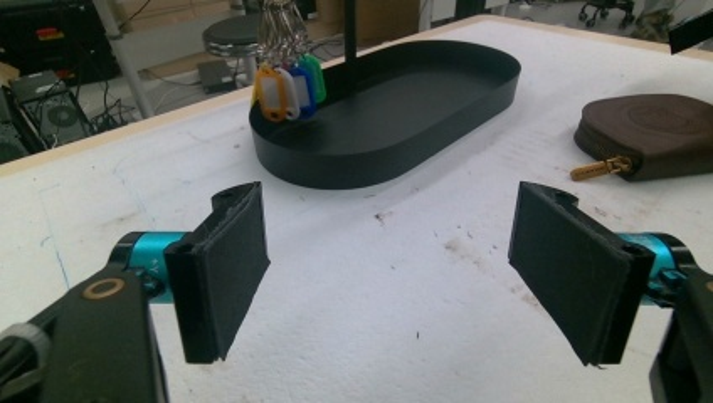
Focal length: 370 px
camera distance: point <266, 385> less than the black oval tray located at <396, 109>?
a) No b) Yes
b
Point <123, 229> is how far from the camera?
a) 0.156 metres b) 0.243 metres
b
How far away does point <496, 303> sit from the point where this was shot?
a) 0.127 metres b) 0.189 metres
b
Depth reading at point <271, 240>?
a) 0.230 metres b) 0.052 metres c) 0.109 metres d) 0.025 metres
a
What is the true 3D distance from the black oval tray located at <396, 109> to point <335, 99>?
a) 0.066 metres b) 0.251 metres c) 0.033 metres d) 0.128 metres
a
